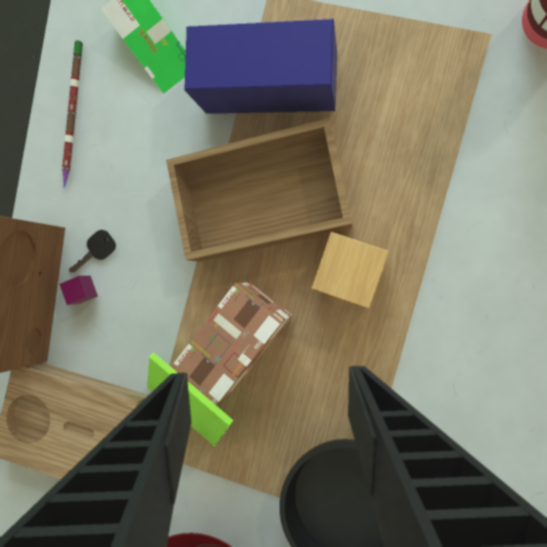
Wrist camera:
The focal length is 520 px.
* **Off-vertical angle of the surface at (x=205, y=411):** 38°
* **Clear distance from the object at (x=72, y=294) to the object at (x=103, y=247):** 1 centimetre
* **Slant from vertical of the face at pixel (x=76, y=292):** 90°
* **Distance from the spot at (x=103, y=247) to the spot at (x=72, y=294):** 5 centimetres
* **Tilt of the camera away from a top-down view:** 10°
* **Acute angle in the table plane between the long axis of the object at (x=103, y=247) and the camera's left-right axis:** 38°
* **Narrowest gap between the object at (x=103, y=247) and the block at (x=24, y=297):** 1 centimetre
